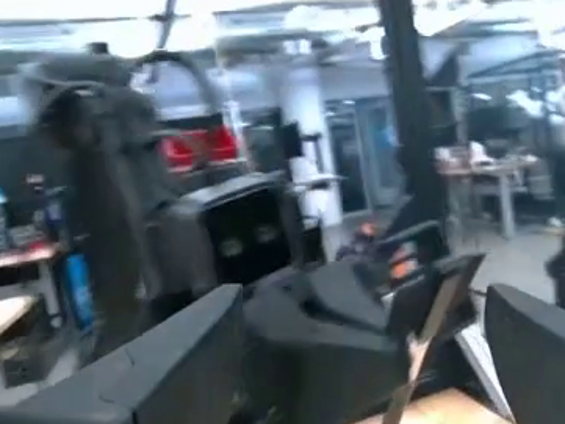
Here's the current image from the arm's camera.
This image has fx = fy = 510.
Input: I wonder if the point at column 485, row 61 is further away from the camera than the point at column 47, row 260.
Output: yes
Input: What's the spatial distance between the point at column 365, row 100 and the point at column 47, row 260?
Output: They're about 2.8 metres apart.
Input: Depth of the point at column 365, row 100 from the viewer?
Output: That's 4.5 metres.
Input: How far apart, point to point, are the point at column 485, row 61 and the point at column 504, row 182?
Output: Roughly 1.1 metres.
Input: Looking at this photo, what's the depth of the point at column 32, row 8?
Output: Close to 4.2 metres.
Input: Need depth of the point at column 348, row 161 from the camera.
Output: 4.4 metres.
